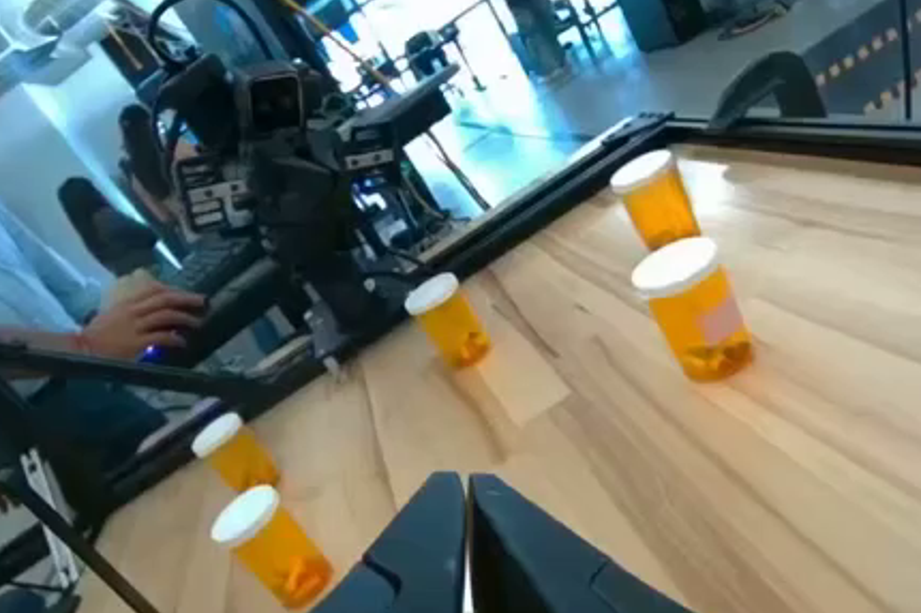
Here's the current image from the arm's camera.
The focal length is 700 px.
**Question:** Tool tip moves 20 centimeters along its heading. Still short of the white cap at (249, 513) afterwards? (yes/no)
**Answer:** yes

**Question:** I need to center on the white cap at (249, 513). Shift left or right?
**Answer:** left

